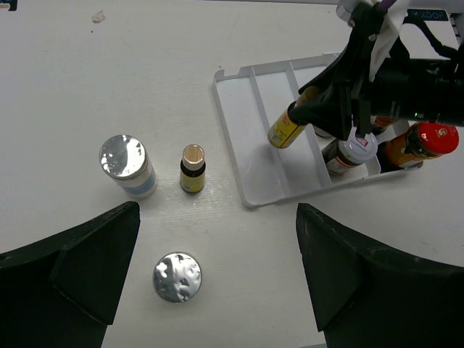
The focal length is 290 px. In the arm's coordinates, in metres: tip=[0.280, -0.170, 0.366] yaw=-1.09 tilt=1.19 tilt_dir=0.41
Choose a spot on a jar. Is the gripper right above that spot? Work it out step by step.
Jar: pixel (342, 155)
Going straight down, the gripper lands at: (189, 247)
Gap right in the image ≈ 0.243 m
Gap up in the image ≈ 0.146 m
Image right, in the arm's axes = (cos(yaw), sin(yaw)) = (cos(-1.09), sin(-1.09)) = (0.462, -0.887)
Image up, in the arm's axes = (-sin(yaw), cos(yaw)) = (0.887, 0.462)
Move = gap right × image right + gap up × image up = 0.243 × (0.462, -0.887) + 0.146 × (0.887, 0.462) = (0.242, -0.148) m
Goal = tip + move = (0.280, -0.170) + (0.242, -0.148) = (0.522, -0.318) m
Length of the move = √(0.242² + (-0.148)²) = 0.284 m
Lined up (within 0.02 m)? 0.284 ≥ 0.02, so no
